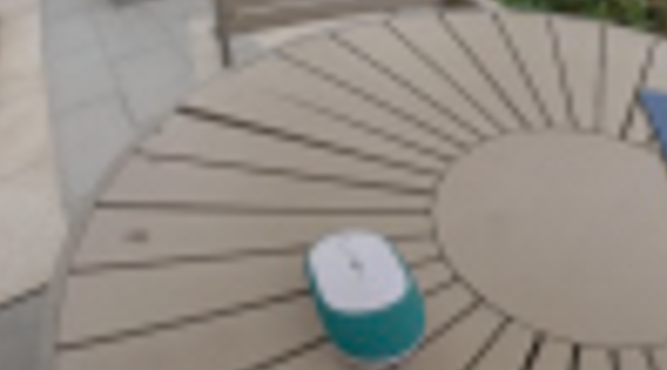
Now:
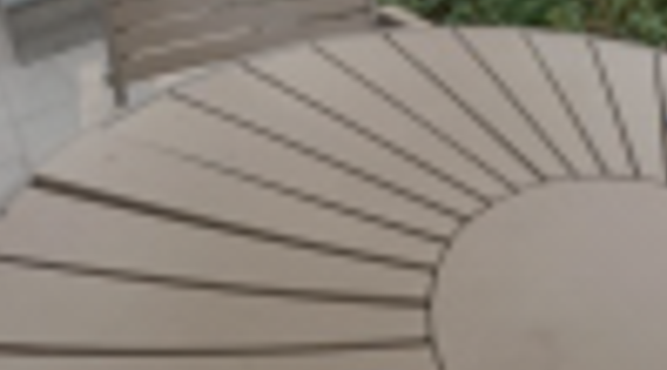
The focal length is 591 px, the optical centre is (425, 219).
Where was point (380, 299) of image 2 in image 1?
[404, 190]
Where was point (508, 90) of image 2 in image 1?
[522, 64]
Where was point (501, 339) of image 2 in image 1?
[472, 218]
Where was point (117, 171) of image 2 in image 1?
[240, 105]
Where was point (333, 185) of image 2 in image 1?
[385, 122]
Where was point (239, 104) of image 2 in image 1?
[326, 64]
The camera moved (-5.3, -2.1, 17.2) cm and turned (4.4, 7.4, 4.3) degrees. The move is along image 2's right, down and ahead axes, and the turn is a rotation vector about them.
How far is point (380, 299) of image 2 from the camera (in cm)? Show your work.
Match in image 1: (404, 190)
Lens distortion: small
Without the rotation = (404, 190) rotated by (-4.4, -7.4, -4.3) degrees = (326, 240)
Shift in y = 240 - 299 = -59 px
Pixels from centre = 240 - 219 = 21 px
Depth = (focal length * move down - pixels from centre * move ahead) / shift = (591 * (-2.1) - 21 * 17.2) / (-59) = (-1241.1 - 361.2) / (-59) = -1602.3 / (-59) = 27.2 cm
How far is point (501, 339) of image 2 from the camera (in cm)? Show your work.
Match in image 1: (472, 218)
Lens distortion: small
Without the rotation = (472, 218) rotated by (-4.4, -7.4, -4.3) degrees = (397, 263)
Shift in x = 397 - 501 = -104 px
Pixels from centre = 397 - 425 = -28 px
Depth = (focal length * move right - pixels from centre * move ahead) / shift = (591 * (-5.3) - (-28) * 17.2) / (-104) = (-3132.3 - (-481.6)) / (-104) = -2650.7 / (-104) = 25.5 cm
